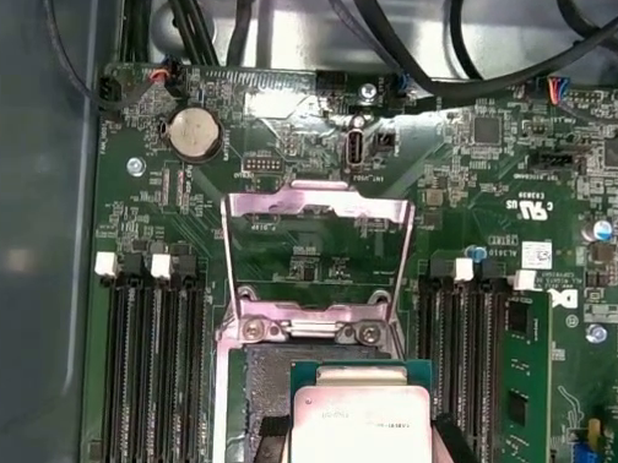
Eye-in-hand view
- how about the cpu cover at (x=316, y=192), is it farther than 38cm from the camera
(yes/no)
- no
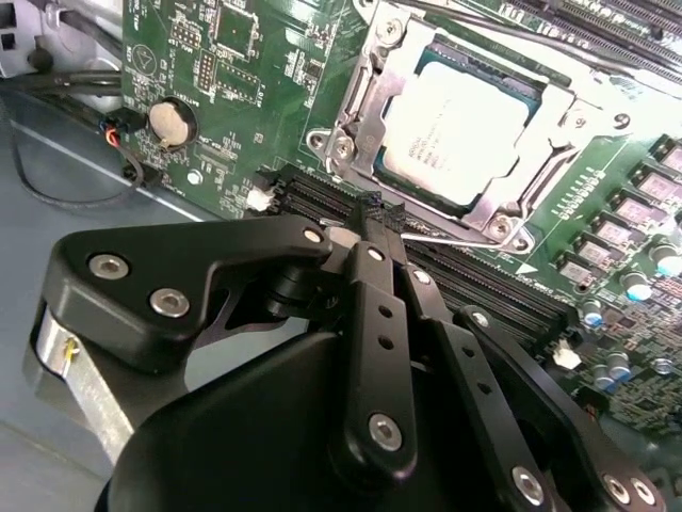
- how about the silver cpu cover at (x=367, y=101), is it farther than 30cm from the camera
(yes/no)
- no
